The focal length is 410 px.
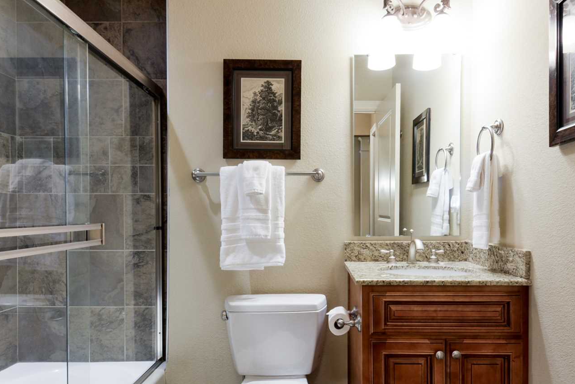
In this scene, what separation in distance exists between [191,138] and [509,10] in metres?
1.50

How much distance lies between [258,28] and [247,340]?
1483 mm

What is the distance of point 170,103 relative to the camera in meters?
2.11

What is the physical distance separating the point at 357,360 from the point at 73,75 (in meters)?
1.46

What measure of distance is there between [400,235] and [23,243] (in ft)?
5.00

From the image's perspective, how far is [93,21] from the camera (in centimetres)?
232

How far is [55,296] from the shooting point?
1.41m

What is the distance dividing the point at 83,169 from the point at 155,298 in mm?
805

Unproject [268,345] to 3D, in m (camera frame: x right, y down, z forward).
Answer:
(-0.08, 0.68, 1.76)

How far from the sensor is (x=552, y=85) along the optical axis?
1.29 metres

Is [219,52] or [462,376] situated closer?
[462,376]

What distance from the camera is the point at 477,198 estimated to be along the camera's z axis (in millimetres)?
1608

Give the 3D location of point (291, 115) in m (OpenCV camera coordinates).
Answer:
(0.03, -0.37, 2.06)

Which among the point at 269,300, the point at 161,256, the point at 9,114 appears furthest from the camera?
the point at 161,256

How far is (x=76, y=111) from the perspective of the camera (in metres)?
1.53

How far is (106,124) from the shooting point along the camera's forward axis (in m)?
1.77

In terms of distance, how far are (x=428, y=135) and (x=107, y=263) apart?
1574 millimetres

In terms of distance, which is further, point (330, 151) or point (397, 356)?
point (330, 151)

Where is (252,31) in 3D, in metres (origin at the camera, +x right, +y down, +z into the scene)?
(-0.16, -0.77, 2.11)

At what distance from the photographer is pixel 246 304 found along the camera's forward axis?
70.5 inches

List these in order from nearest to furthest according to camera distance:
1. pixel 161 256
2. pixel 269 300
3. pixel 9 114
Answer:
pixel 9 114, pixel 269 300, pixel 161 256

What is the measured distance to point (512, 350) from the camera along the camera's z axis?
1.39 m
